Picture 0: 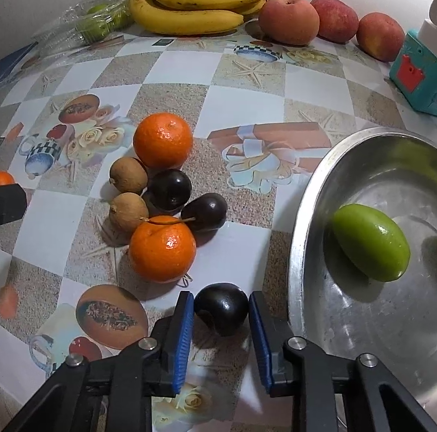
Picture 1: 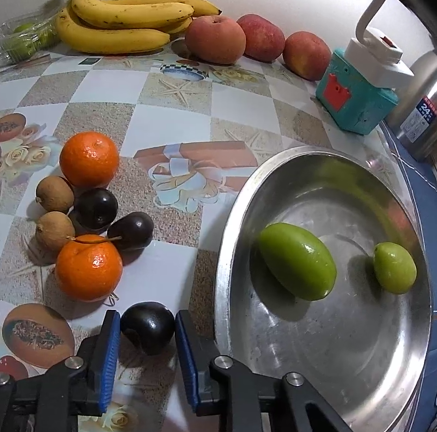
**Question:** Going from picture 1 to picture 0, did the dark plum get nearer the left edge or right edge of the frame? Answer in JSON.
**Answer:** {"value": "right edge"}

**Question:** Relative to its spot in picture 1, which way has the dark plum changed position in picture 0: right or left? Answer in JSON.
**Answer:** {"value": "right"}

